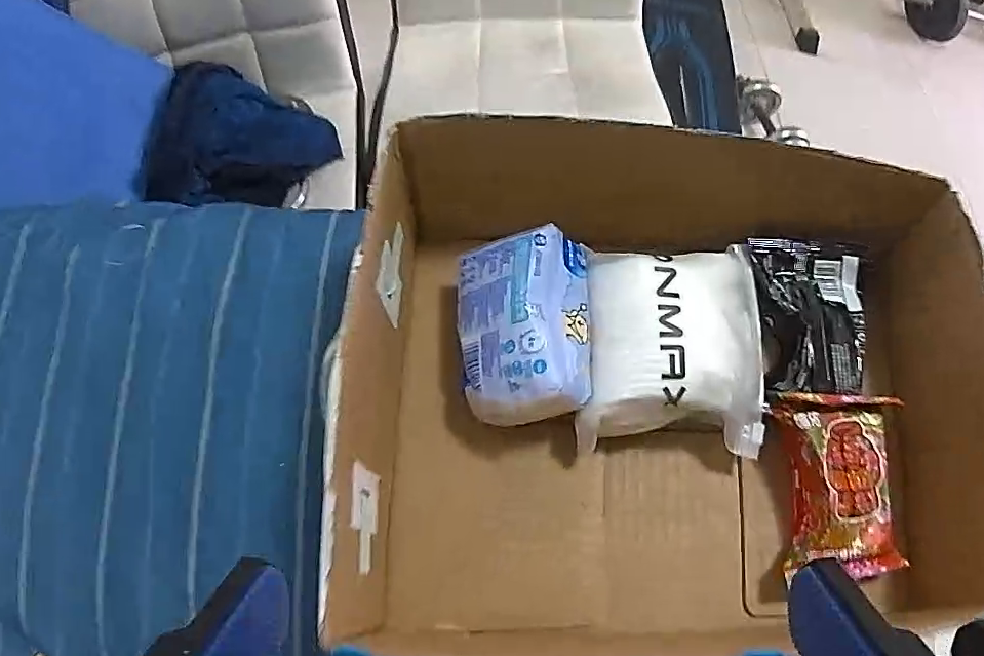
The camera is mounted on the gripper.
the cardboard box at (470, 545) z distance from camera - 0.33 m
the blue-and-white tissue pack at (521, 291) z distance from camera - 0.31 m
required jaw opening for the blue-and-white tissue pack at (521, 291) - 0.07 m
the blue-and-white tissue pack at (521, 291) longest dimension - 0.10 m
